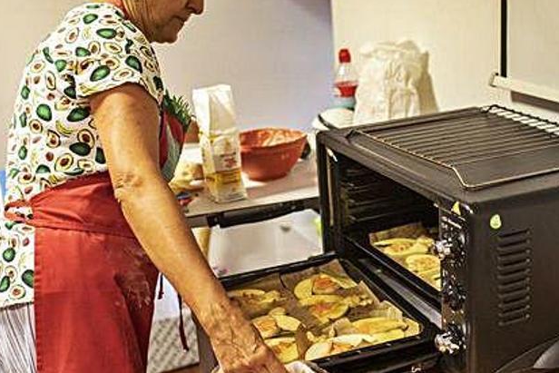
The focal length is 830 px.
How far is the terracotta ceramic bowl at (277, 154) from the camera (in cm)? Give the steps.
Edge pixels: (240, 143), (306, 143)
True span ≈ 16.3 cm
Span in the image = 306 - 240 = 66 px
Distance = focal length * true span / span in the image = 830 * 16.3 / 66 = 205.0 cm
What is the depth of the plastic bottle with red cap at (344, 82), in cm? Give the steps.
Edge pixels: (349, 49), (342, 107)
True span ≈ 15.6 cm
Span in the image = sqrt((349 - 342)^2 + (107 - 49)^2) = 58 px
Distance = focal length * true span / span in the image = 830 * 15.6 / 58 = 223.2 cm
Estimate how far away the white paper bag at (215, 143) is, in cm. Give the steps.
Edge pixels: (211, 85), (228, 202)
True span ≈ 25.5 cm
Span in the image = sqrt((228 - 211)^2 + (202 - 85)^2) = 118 px
Distance = focal length * true span / span in the image = 830 * 25.5 / 118 = 179.4 cm
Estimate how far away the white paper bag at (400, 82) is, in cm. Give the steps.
Edge pixels: (354, 106), (438, 106)
True span ≈ 18.7 cm
Span in the image = 438 - 354 = 84 px
Distance = focal length * true span / span in the image = 830 * 18.7 / 84 = 184.8 cm
